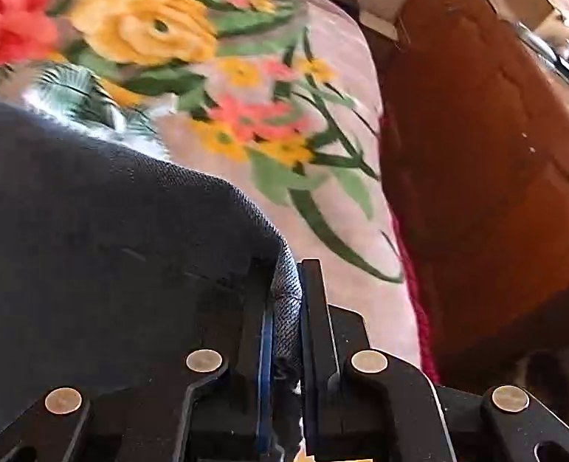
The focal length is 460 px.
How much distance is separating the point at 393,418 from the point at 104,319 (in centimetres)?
12.1

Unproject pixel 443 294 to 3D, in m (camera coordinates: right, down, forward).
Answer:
(0.485, 0.202, 1.391)

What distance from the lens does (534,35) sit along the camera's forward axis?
49.19 inches

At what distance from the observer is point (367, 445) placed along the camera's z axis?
75 mm

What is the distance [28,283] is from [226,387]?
11.2cm

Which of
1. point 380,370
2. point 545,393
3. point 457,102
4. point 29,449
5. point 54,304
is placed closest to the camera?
point 29,449

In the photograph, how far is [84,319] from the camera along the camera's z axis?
158mm

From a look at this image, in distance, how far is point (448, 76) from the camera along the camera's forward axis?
1530mm

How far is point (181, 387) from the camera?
7.6cm

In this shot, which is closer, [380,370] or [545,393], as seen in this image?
[380,370]

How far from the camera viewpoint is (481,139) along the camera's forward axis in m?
1.333

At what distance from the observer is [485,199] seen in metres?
1.276

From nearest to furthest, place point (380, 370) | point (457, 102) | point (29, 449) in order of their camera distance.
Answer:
1. point (29, 449)
2. point (380, 370)
3. point (457, 102)

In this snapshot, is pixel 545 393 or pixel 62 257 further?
pixel 545 393

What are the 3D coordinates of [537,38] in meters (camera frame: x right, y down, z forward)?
(0.807, -0.585, 1.247)

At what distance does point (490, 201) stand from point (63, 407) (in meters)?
1.351

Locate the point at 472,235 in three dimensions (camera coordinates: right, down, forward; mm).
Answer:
(549, 24, 1309)

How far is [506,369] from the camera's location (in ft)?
3.786

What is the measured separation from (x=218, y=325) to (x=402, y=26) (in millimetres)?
2053

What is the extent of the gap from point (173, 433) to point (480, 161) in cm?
141.6

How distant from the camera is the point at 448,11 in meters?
1.594

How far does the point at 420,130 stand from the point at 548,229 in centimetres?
69.2

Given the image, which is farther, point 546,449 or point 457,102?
point 457,102
